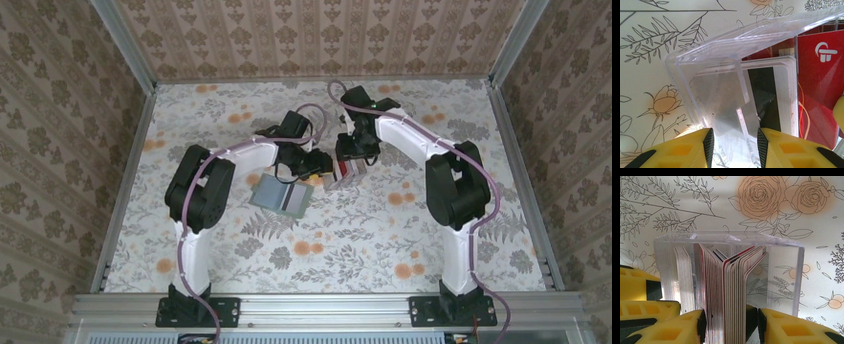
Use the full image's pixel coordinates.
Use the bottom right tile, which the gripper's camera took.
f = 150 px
depth of the surface at column 830, row 321 - 148 millimetres
the credit cards located at column 728, row 293 to the surface at column 829, row 230 straight line - 105 millimetres
sensor-to-credit cards located at column 728, row 293 distance - 86 millimetres
